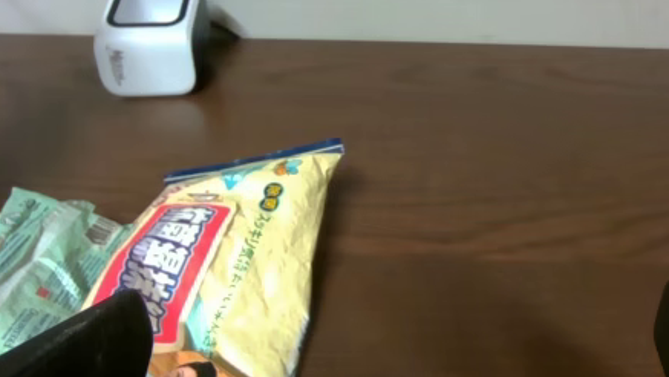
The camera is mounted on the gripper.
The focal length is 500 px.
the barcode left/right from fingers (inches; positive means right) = -6.9
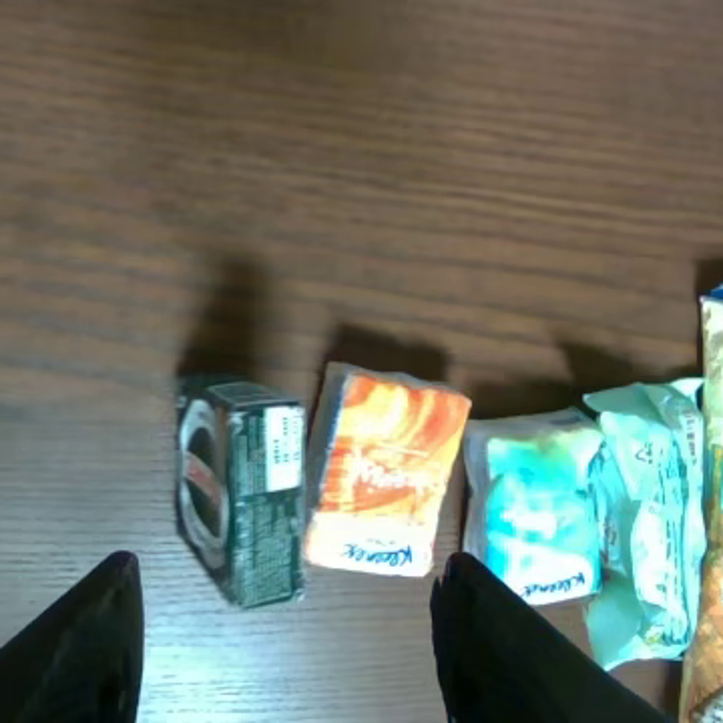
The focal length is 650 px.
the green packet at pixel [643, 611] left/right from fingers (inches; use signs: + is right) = 5.4
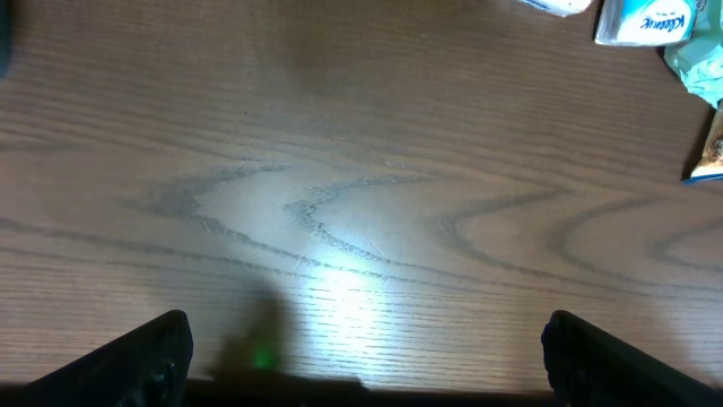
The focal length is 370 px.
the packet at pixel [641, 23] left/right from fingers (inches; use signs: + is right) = 7.0
